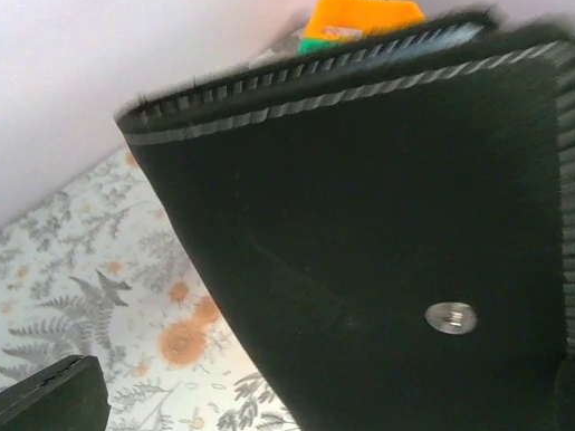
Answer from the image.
the point at (456, 216) camera depth	7.9 centimetres
the point at (124, 401) z-depth	44.3 centimetres
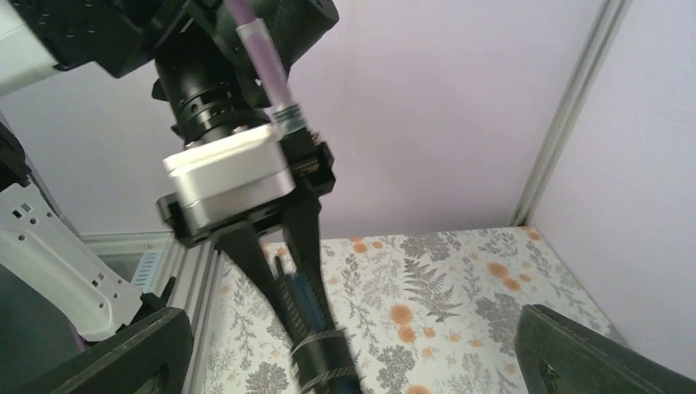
the point at (439, 195) camera depth	79.5 centimetres
the point at (419, 65) z-depth	60.6 centimetres
